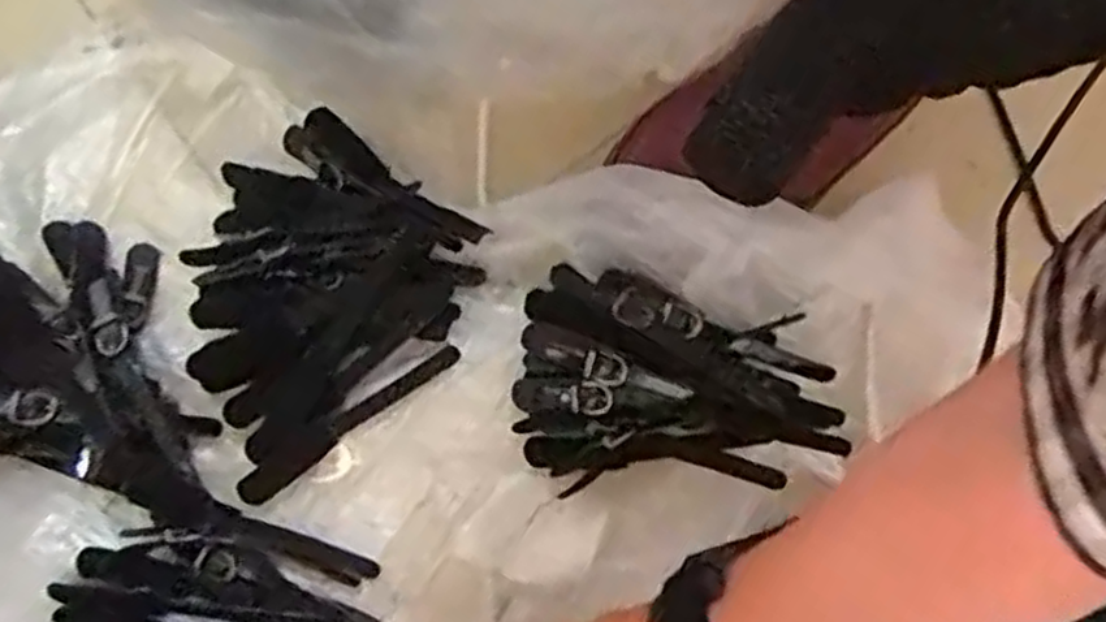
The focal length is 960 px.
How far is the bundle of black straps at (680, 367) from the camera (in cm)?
49.3
